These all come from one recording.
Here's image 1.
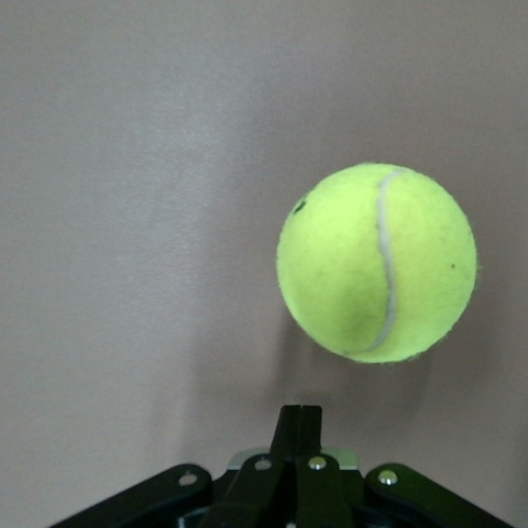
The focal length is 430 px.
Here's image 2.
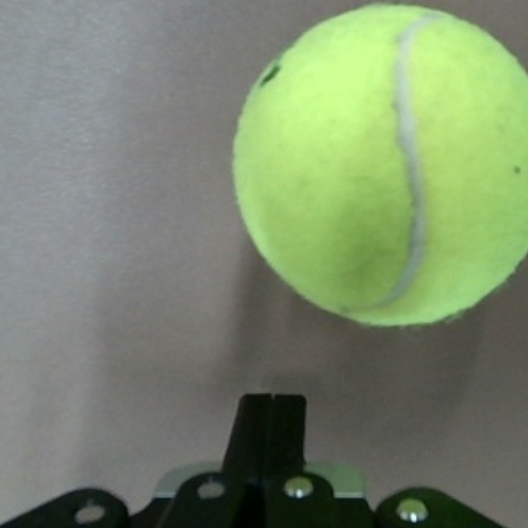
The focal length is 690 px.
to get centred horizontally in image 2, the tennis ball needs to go left.
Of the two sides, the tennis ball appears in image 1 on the right.
